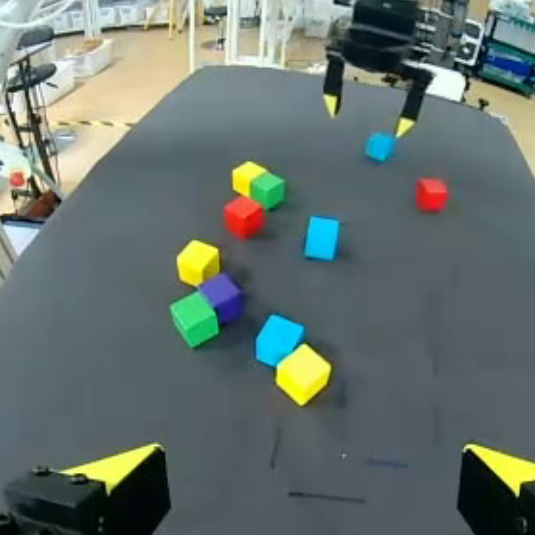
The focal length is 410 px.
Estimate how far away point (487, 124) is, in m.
0.737
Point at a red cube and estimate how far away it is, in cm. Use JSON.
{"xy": [245, 216], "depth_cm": 41.0}
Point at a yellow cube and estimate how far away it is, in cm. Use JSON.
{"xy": [305, 372], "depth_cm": 30.7}
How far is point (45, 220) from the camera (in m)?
0.932
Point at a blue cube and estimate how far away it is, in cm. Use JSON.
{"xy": [280, 337], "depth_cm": 32.4}
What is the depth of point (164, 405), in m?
0.304
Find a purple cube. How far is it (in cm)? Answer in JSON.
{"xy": [224, 295], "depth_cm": 34.1}
